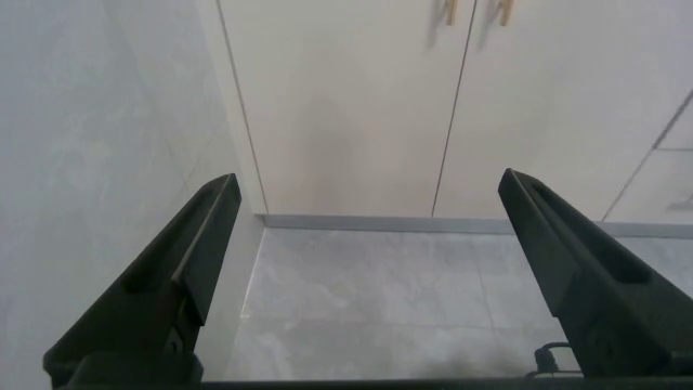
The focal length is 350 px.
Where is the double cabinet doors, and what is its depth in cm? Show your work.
Position in the image: (357, 98)
Endpoints: (244, 109), (676, 109)
Size in the image = 676 - 244 = 432 px
Real size ≈ 79.2 cm
Distance from the camera = focal length * real size / size in the image = 350 * 79.2 / 432 = 64.2 cm
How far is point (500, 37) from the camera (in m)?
0.56
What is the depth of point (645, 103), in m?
0.62
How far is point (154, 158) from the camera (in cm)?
45.6
